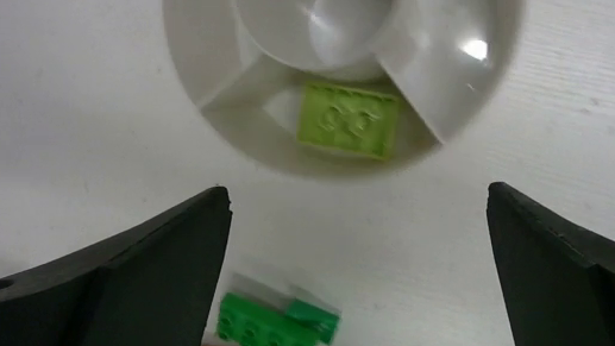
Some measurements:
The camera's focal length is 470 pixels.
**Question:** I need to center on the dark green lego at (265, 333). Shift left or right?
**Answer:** left

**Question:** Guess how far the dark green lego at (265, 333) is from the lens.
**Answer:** approximately 27.6 cm

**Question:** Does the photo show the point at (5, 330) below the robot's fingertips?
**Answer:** yes

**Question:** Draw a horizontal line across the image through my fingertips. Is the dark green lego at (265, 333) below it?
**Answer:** yes

